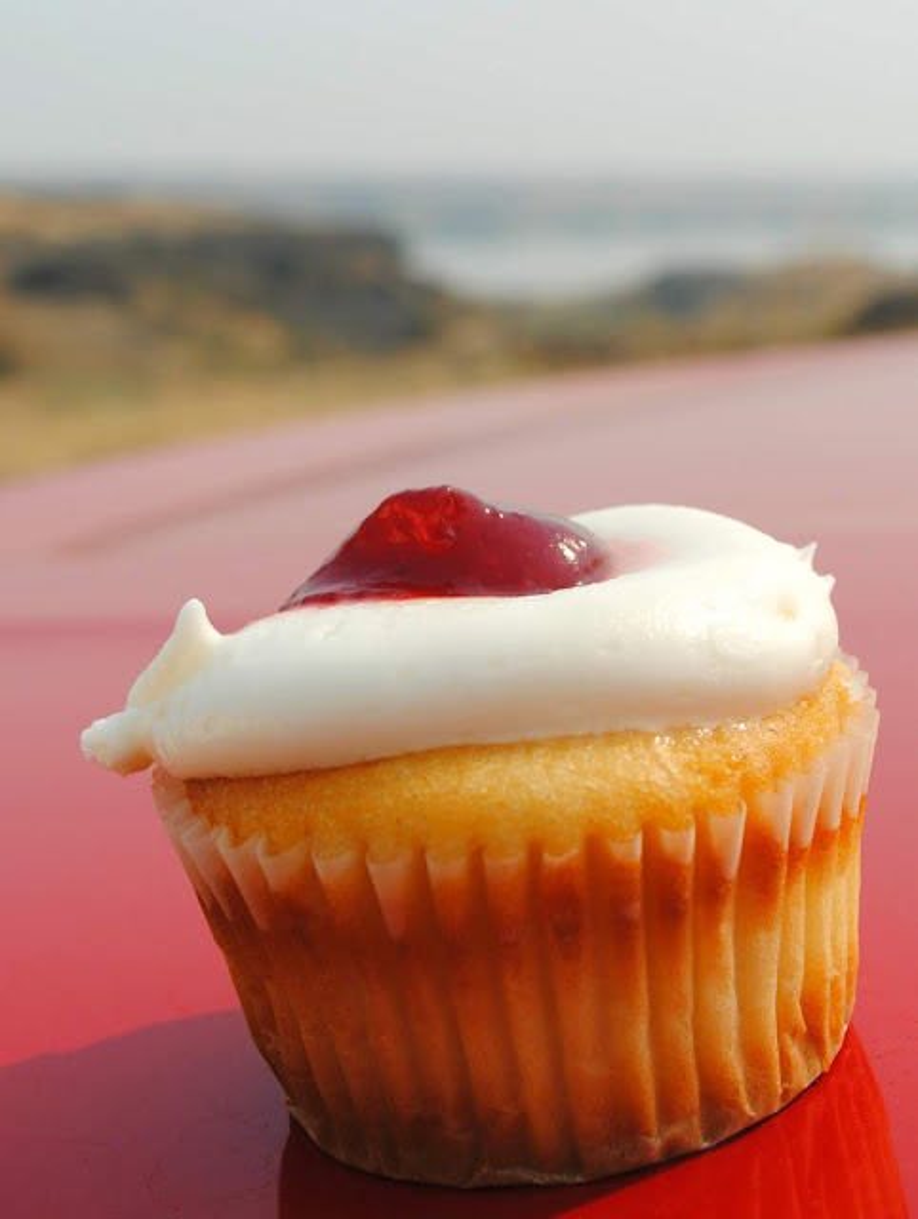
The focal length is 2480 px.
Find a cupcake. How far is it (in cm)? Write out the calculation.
Pixel: (524, 831)
Edges: (84, 734), (856, 905)
Size in the image = √((856 − 84)² + (905 − 734)²) = 791 px
Real size ≈ 7.4 cm
Distance from the camera = focal length × real size / size in the image = 2480 × 7.4 / 791 = 23.2 cm
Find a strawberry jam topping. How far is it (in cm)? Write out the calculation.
Pixel: (454, 551)
Edges: (286, 600), (602, 543)
Size in the image = √((602 − 286)² + (600 − 543)²) = 321 px
Real size ≈ 3.1 cm
Distance from the camera = focal length × real size / size in the image = 2480 × 3.1 / 321 = 24.0 cm
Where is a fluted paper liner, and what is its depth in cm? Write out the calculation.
Pixel: (549, 983)
Edges: (246, 1012), (852, 949)
Size in the image = √((852 − 246)² + (1012 − 949)²) = 609 px
Real size ≈ 5.7 cm
Distance from the camera = focal length × real size / size in the image = 2480 × 5.7 / 609 = 23.2 cm
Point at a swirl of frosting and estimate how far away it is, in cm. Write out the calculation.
Pixel: (494, 659)
Edges: (88, 728), (831, 608)
Size in the image = √((831 − 88)² + (728 − 608)²) = 753 px
Real size ≈ 6.9 cm
Distance from the camera = focal length × real size / size in the image = 2480 × 6.9 / 753 = 22.7 cm
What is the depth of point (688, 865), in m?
0.23
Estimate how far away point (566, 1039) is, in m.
0.23
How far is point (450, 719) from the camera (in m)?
0.22
